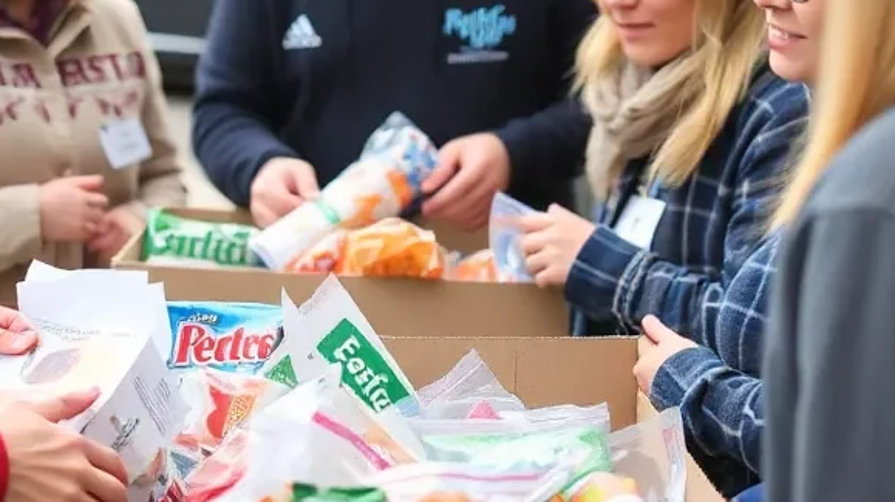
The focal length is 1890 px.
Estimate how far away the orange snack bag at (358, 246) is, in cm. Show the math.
Edges: (295, 260), (445, 266)
True size: about 22.6 cm
Size in the image = sqrt((445 - 295)^2 + (266 - 260)^2) = 150 px
Distance from the camera = focal length * true size / size in the image = 1890 * 22.6 / 150 = 284.8 cm
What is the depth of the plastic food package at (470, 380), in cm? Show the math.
Edges: (416, 400), (521, 400)
True size: about 12.4 cm
Size in the image = 521 - 416 = 105 px
Distance from the camera = focal length * true size / size in the image = 1890 * 12.4 / 105 = 223.2 cm
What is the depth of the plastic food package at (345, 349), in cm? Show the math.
Edges: (315, 289), (398, 407)
True size: about 17.1 cm
Size in the image = sqrt((398 - 315)^2 + (407 - 289)^2) = 144 px
Distance from the camera = focal length * true size / size in the image = 1890 * 17.1 / 144 = 224.4 cm
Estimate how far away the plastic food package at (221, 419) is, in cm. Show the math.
Edges: (180, 475), (280, 385)
True size: about 15.9 cm
Size in the image = sqrt((280 - 180)^2 + (475 - 385)^2) = 135 px
Distance from the camera = focal length * true size / size in the image = 1890 * 15.9 / 135 = 222.6 cm
